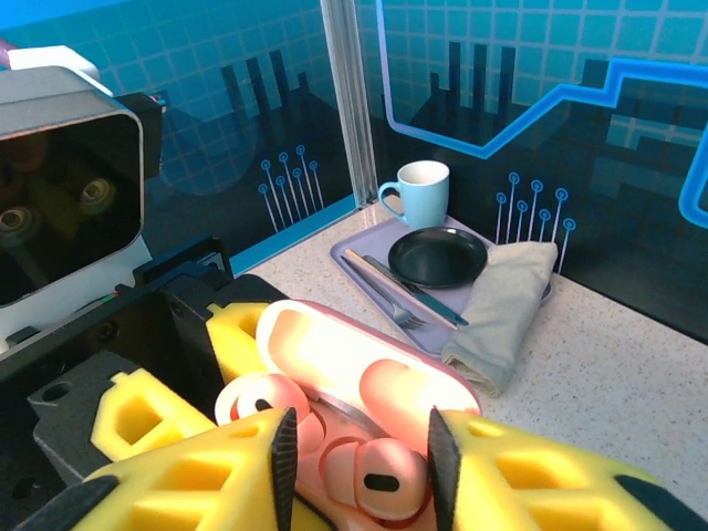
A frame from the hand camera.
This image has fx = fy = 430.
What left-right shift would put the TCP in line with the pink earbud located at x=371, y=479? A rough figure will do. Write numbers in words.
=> two millimetres to the right
